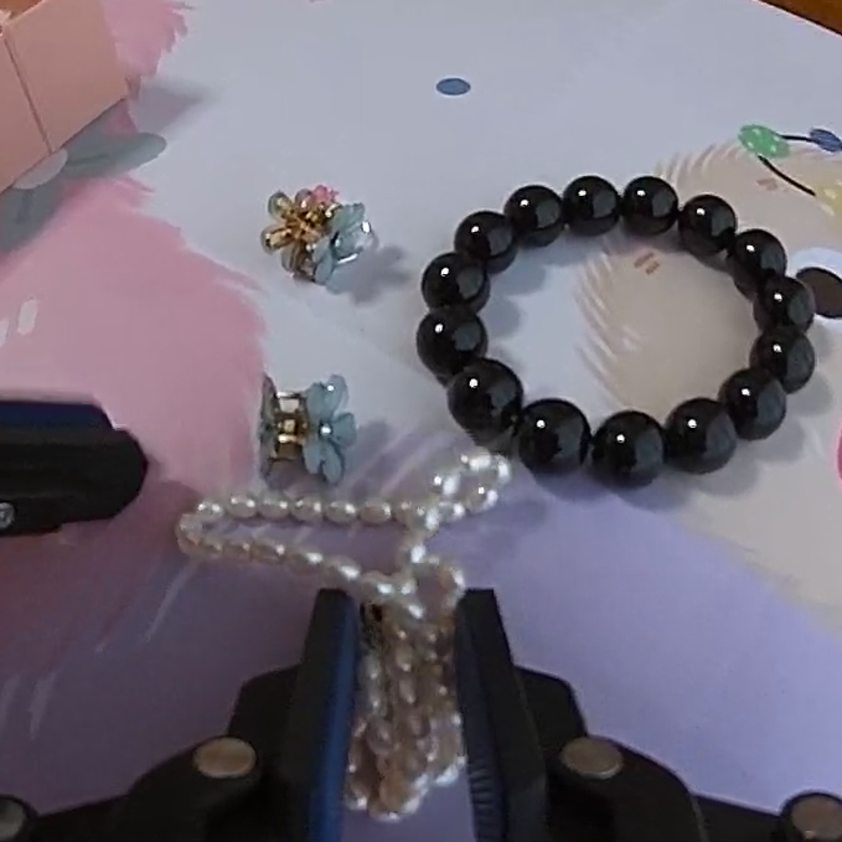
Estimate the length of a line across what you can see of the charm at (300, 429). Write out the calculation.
Real size ≈ 2.0 cm
Edge pixels: (257, 429), (356, 429)
Size in pixels = 356 − 257 = 99 px
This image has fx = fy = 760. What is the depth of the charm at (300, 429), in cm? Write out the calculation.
Depth = focal length × real size ÷ size in pixels = 760 × 2.0 ÷ 99 = 15.4 cm
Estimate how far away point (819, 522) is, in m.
0.140
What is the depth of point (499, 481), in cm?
14.8
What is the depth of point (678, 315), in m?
0.171
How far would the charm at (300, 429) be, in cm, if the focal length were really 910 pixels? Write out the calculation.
Depth = focal length × real size ÷ size in pixels = 910 × 2.0 ÷ 99 = 18.4 cm
